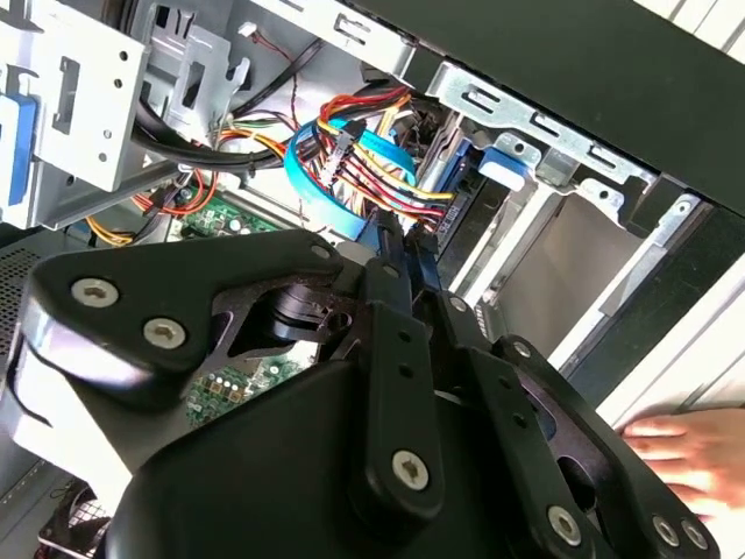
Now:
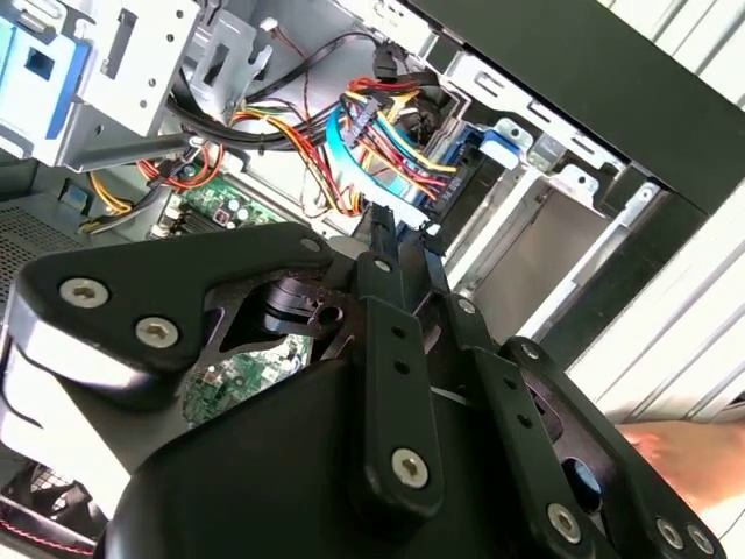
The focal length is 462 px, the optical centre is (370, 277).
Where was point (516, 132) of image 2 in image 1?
[520, 147]
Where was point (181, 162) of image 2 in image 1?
[175, 187]
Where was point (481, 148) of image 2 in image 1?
[480, 169]
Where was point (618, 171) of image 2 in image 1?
[647, 184]
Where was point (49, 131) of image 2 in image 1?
[11, 196]
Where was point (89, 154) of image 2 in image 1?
[64, 207]
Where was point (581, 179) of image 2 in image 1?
[603, 194]
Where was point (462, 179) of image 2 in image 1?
[461, 208]
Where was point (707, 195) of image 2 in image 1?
out of view
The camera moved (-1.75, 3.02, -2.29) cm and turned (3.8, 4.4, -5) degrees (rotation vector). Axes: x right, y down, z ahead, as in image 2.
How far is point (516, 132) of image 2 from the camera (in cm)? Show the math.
Same point in image 1: (520, 147)
Lens distortion: small
With the camera's turn undone = (520, 147) rotated by (-3.8, -4.4, 5) degrees = (489, 193)
Parallax in y = 193 - 132 = 61 px
Pixels from centre = 193 - 277 = -84 px
Depth = (focal length * move down - pixels from centre * move ahead) / parallax = (462 * 3.02 - (-84) * (-2.29)) / 61 = (1395.24 - 192.36) / 61 = 1202.88 / 61 = 19.7 cm
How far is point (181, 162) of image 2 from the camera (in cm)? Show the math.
Same point in image 1: (175, 187)
Lens distortion: small
With the camera's turn undone = (175, 187) rotated by (-3.8, -4.4, 5) degrees = (142, 197)
Parallax in x = 142 - 181 = -39 px
Pixels from centre = 142 - 370 = -228 px
Depth = (focal length * move right - pixels from centre * move ahead) / parallax = (462 * (-1.75) - (-228) * (-2.29)) / (-39) = (-808.5 - 522.12) / (-39) = -1330.62 / (-39) = 34.1 cm
